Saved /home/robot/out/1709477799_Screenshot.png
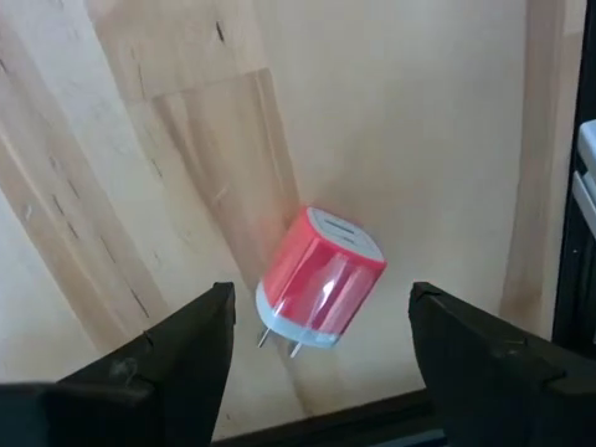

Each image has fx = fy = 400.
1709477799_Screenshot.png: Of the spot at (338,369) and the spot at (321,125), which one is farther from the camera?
The spot at (338,369).
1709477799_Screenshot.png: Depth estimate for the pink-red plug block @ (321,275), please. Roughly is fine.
121 mm.
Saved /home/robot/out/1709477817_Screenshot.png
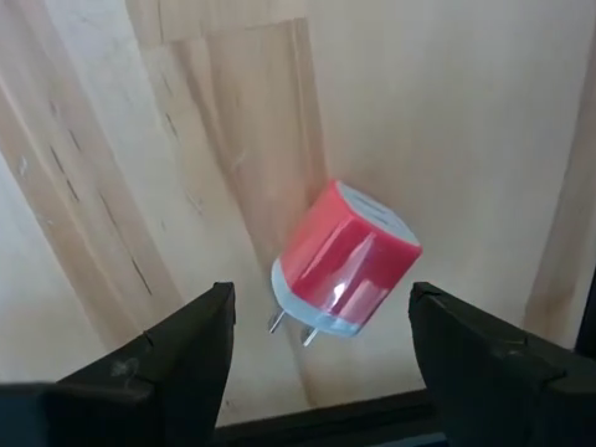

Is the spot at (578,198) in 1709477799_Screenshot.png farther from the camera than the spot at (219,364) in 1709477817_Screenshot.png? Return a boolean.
True
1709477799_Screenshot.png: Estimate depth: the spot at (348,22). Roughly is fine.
117 mm.
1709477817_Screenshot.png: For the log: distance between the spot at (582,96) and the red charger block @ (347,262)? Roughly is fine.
90 mm.
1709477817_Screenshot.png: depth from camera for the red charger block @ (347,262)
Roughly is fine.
108 mm.
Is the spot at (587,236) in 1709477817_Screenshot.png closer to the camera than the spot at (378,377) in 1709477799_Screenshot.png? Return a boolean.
True
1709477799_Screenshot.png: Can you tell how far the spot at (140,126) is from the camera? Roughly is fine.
121 mm.
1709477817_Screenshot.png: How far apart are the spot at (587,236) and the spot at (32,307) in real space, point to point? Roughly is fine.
201 mm.
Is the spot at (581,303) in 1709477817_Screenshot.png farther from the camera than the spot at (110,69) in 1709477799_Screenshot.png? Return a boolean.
True
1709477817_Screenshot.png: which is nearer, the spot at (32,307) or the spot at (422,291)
The spot at (422,291).
